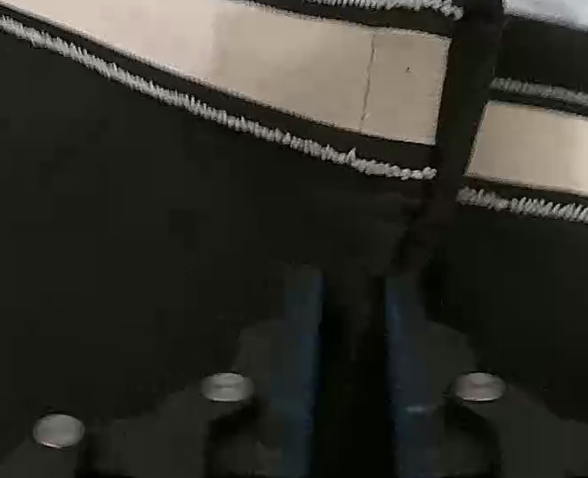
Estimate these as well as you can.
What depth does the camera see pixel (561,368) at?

Around 11.8 centimetres

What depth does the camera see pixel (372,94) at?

Around 13.5 centimetres

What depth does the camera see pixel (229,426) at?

Around 7.6 centimetres

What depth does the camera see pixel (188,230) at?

Around 13.9 centimetres

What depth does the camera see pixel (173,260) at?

Around 13.6 centimetres

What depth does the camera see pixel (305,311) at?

Around 10.0 centimetres

